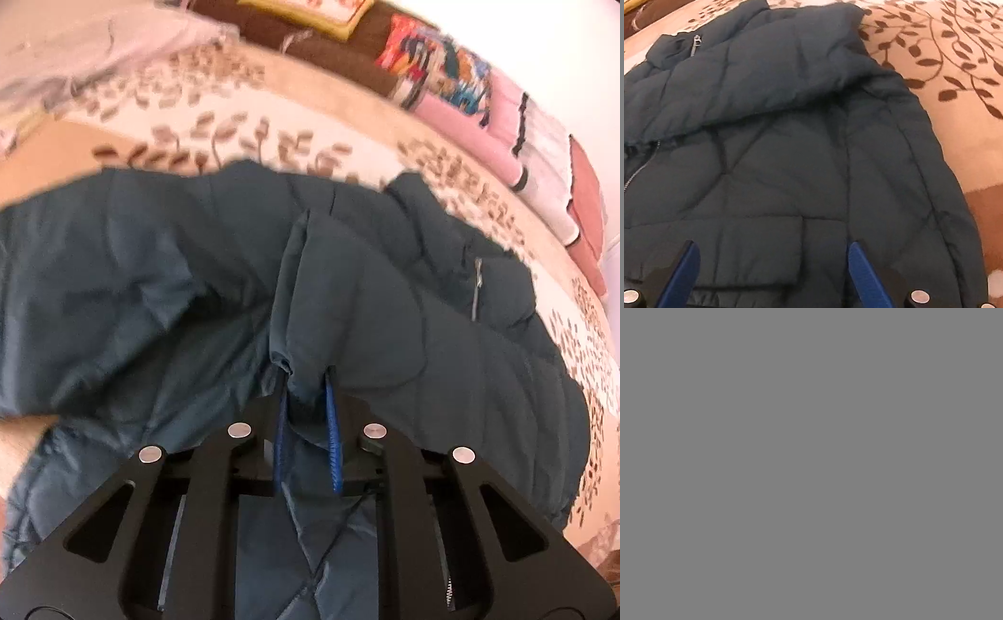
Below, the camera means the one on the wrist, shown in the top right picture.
(1) From where this photo was taken, how far away is point (656,112)?
Options: 143 mm | 265 mm | 78 mm
Solution: 265 mm
(2) Find the distance between the dark teal quilted jacket @ (757,174) and the camera.
Options: 593 mm | 329 mm | 101 mm | 182 mm
Solution: 182 mm
(3) How much farther off is point (762,0) than point (732,203)?
Options: 132 mm | 464 mm | 70 mm | 248 mm
Solution: 248 mm
(4) Depth-wise, which is further back, point (922,221) or point (628,23)?
Options: point (628,23) | point (922,221)
Solution: point (628,23)
(5) the depth at point (728,255)?
Options: 75 mm | 42 mm | 135 mm | 23 mm
Solution: 135 mm
